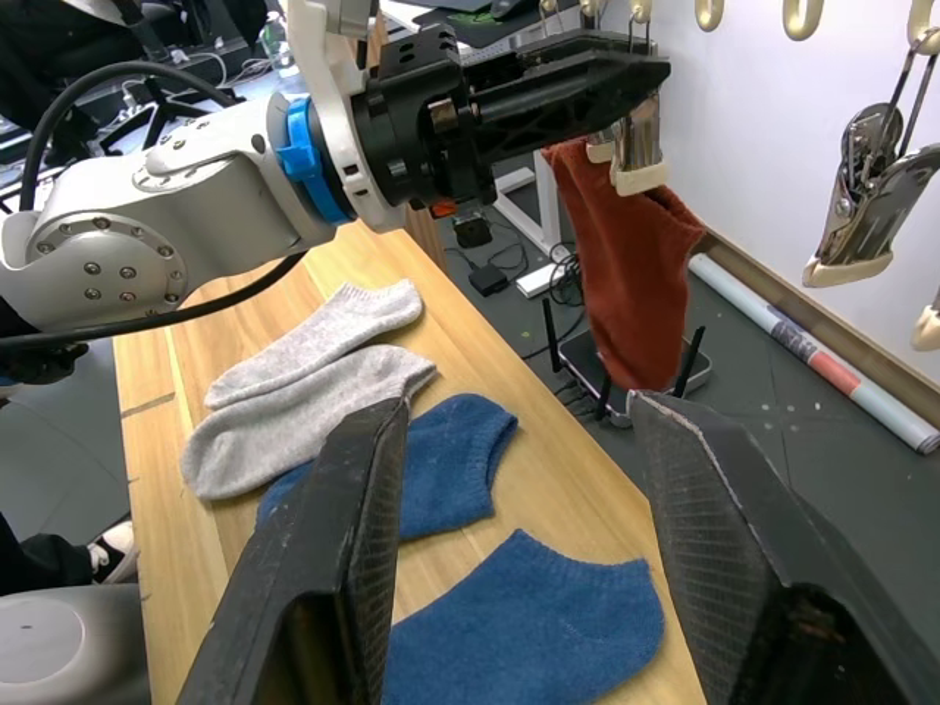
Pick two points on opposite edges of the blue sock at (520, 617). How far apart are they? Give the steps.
Physical size ~ 13.2 cm
Edges: (409, 617), (663, 617)
Apparent size = 663 - 409 = 254 px
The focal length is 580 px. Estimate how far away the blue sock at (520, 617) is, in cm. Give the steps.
Depth = focal length * physical size / apparent size = 580 * 13.2 / 254 = 30.1 cm
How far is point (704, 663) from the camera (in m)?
0.074
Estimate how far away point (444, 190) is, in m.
0.232
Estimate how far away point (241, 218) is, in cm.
22.9
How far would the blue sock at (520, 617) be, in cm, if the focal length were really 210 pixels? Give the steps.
Depth = focal length * physical size / apparent size = 210 * 13.2 / 254 = 10.9 cm
